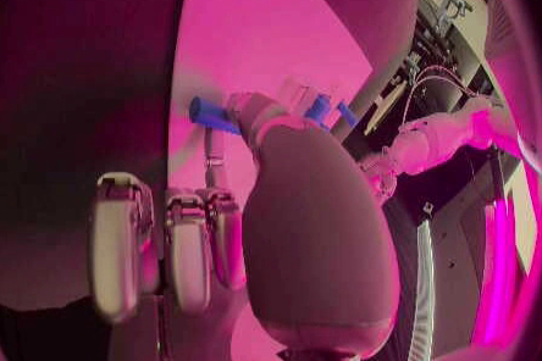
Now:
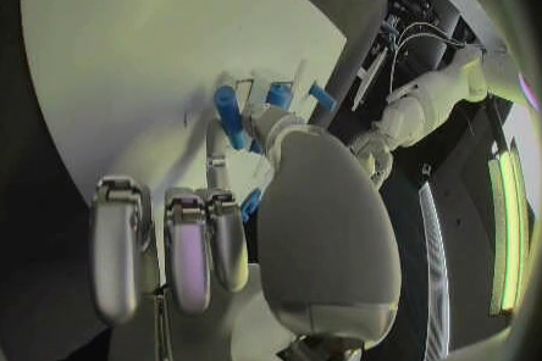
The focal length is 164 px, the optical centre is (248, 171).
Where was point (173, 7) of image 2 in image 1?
[278, 22]
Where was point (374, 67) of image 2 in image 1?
[391, 97]
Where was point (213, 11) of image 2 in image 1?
[297, 32]
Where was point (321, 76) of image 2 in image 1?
[347, 96]
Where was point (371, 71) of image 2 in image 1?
[388, 100]
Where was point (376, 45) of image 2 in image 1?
[396, 77]
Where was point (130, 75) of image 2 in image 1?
[239, 55]
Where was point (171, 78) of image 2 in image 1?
[261, 69]
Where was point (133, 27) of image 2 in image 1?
[253, 24]
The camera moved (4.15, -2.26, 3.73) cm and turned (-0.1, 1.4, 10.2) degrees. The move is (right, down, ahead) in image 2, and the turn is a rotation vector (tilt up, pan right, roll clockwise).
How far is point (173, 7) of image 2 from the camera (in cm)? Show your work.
Same point in image 1: (278, 22)
Lens distortion: too large to triangulate
Depth by eye ≈ 6.2 cm
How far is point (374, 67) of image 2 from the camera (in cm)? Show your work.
Same point in image 1: (391, 97)
Lens distortion: too large to triangulate
Depth by eye ≈ 111.6 cm
